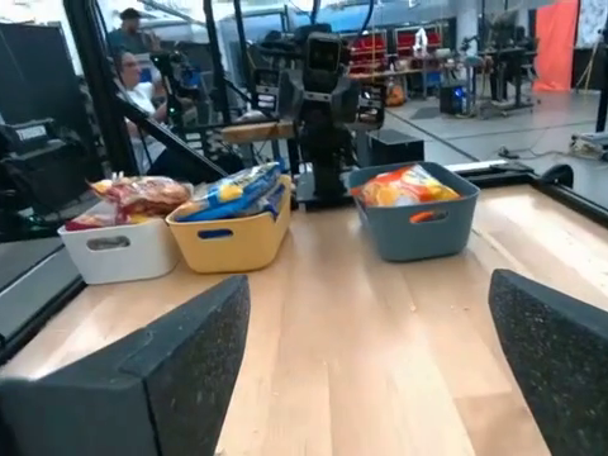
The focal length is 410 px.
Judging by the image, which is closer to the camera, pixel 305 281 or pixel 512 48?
pixel 305 281

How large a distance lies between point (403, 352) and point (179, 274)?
0.333 m

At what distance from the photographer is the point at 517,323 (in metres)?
0.089

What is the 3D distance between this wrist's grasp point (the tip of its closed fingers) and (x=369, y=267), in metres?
0.409

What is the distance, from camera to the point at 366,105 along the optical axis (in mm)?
590

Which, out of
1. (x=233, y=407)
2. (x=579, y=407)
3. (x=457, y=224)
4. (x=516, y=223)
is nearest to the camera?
(x=579, y=407)

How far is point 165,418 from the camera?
6.6 centimetres

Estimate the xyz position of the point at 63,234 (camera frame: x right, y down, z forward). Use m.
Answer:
(-0.311, 0.009, 0.550)

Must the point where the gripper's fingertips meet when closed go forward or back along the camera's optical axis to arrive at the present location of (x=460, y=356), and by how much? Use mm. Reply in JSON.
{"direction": "forward", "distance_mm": 231}

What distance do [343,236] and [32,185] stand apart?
621mm

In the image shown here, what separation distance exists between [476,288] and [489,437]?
0.198 metres

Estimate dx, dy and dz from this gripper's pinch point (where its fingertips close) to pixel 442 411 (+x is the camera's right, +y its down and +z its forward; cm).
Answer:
(8.3, 11.3, 18.0)

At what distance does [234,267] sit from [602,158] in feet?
12.559

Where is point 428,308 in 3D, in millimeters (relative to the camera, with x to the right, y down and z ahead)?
(127, 82, 411)

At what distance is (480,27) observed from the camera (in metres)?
4.547

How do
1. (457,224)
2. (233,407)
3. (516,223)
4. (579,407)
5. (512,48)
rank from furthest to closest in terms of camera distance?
1. (512,48)
2. (516,223)
3. (457,224)
4. (233,407)
5. (579,407)

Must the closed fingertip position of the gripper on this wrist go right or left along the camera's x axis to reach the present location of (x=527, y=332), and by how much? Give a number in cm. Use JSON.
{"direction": "right", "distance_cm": 3.1}

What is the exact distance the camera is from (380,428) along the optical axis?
0.283 metres

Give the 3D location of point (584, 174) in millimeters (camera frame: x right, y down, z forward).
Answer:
(2147, -412, 3008)

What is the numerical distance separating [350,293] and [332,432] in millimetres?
189

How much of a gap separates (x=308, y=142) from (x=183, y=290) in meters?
0.337

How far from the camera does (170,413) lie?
0.068 metres

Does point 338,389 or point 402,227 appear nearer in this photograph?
point 338,389

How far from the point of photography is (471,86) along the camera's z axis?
15.673ft

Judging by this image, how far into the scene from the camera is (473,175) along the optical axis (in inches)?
30.14

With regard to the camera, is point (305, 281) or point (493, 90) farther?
point (493, 90)

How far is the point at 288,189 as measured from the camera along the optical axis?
2.117ft
